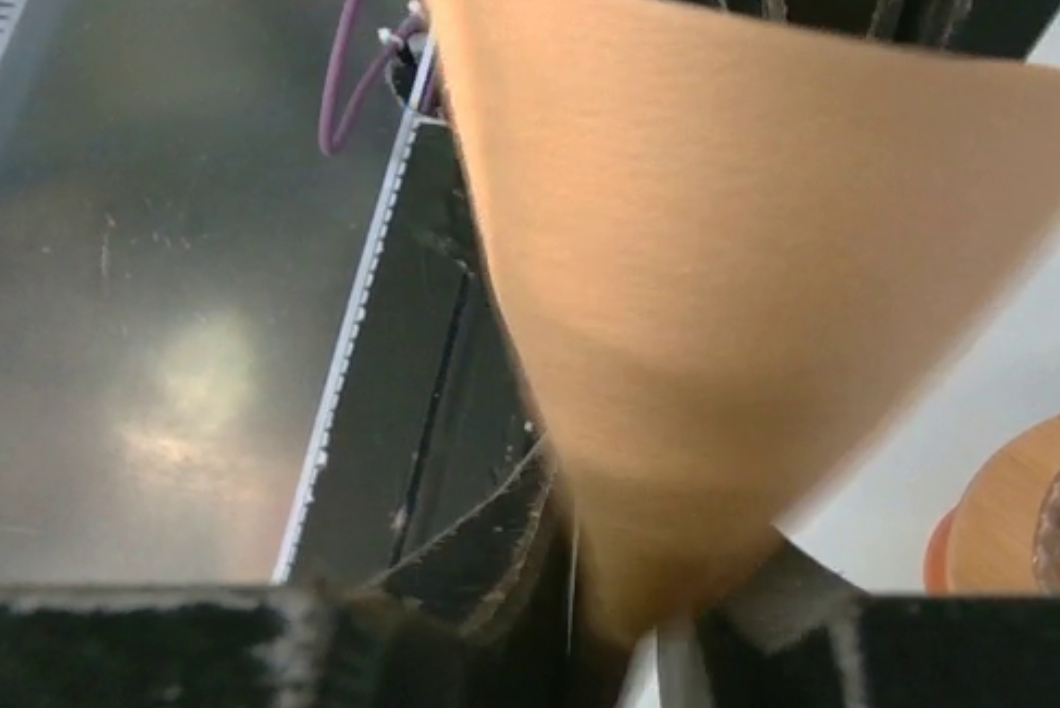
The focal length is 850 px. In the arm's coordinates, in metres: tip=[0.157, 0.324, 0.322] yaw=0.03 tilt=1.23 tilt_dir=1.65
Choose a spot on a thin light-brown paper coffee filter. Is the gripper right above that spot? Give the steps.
Thin light-brown paper coffee filter: at (747, 221)
Where the gripper would land: (612, 443)
Offset right in the picture ≈ 0.024 m
Offset up in the picture ≈ 0.002 m
Picture right, in the arm's axes = (cos(yaw), sin(yaw)) = (cos(0.03), sin(0.03)) = (1.000, 0.030)
Picture up, in the arm's axes = (-sin(yaw), cos(yaw)) = (-0.030, 1.000)
Move = offset right * picture right + offset up * picture up = 0.024 * (1.000, 0.030) + 0.002 * (-0.030, 1.000) = (0.024, 0.003) m
New position = tip + move = (0.157, 0.324) + (0.024, 0.003) = (0.181, 0.327) m
Length of the move = sqrt(0.024^2 + 0.003^2) = 0.024 m
Lined up (within 0.02 m)? 0.024 >= 0.02, so no
